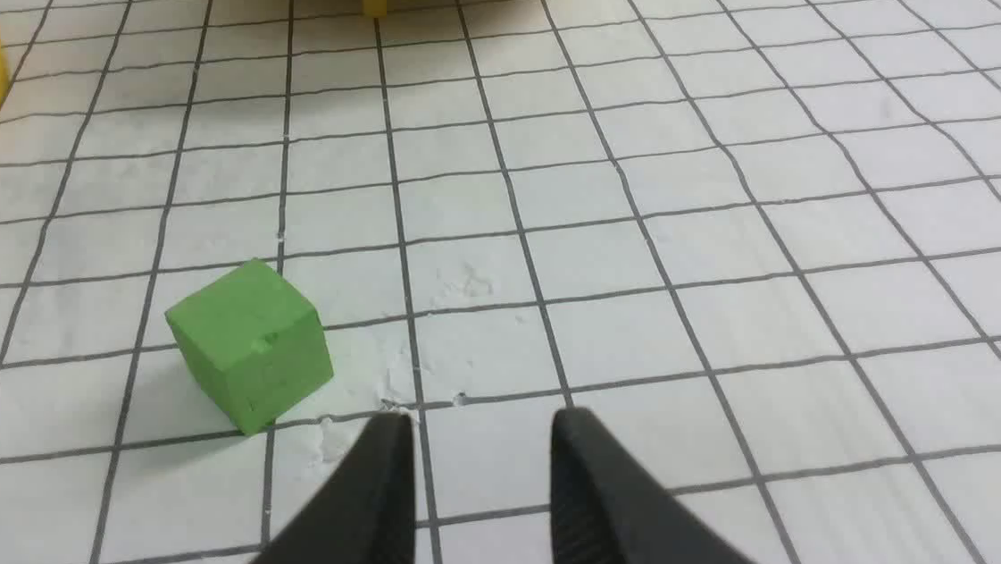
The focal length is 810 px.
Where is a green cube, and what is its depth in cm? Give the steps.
Position in the image: (251, 343)
Edge pixels: (215, 279), (294, 406)
Span in pixels = sqrt((294 - 215)^2 + (406 - 279)^2) = 150 px
Physical span: about 4.8 cm
Depth = focal length * physical span / span in pixels = 810 * 4.8 / 150 = 25.9 cm
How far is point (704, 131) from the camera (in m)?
0.36
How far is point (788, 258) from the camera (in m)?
0.30
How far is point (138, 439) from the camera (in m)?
0.26
